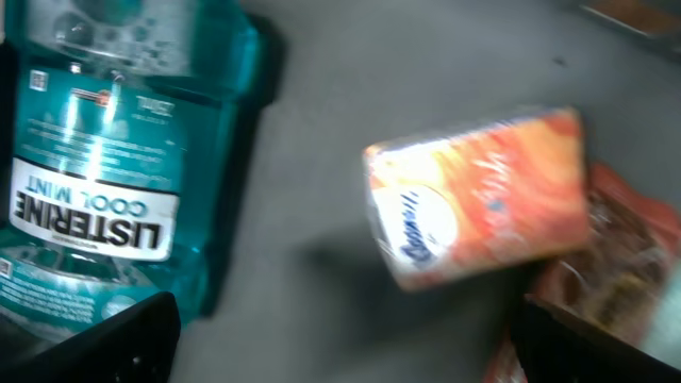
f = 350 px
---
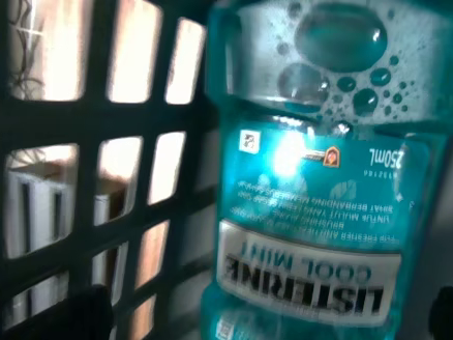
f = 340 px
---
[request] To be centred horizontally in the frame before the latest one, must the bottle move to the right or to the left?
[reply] right
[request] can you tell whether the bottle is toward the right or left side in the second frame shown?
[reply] right
